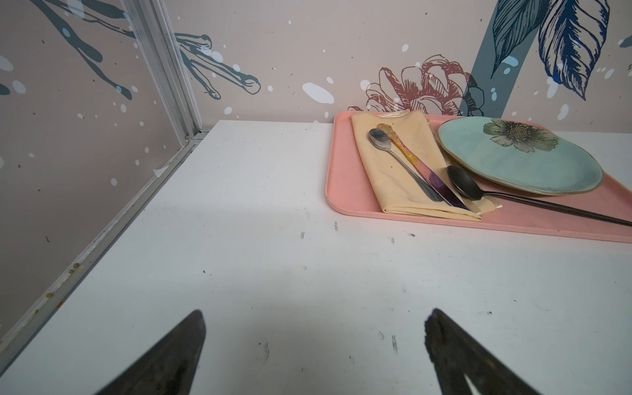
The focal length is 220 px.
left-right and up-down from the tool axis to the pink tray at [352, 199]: right: 4.8 cm, then down: 4.6 cm
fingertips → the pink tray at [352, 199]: 19.7 cm
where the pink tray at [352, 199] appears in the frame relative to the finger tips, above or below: above
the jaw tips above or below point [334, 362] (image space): above
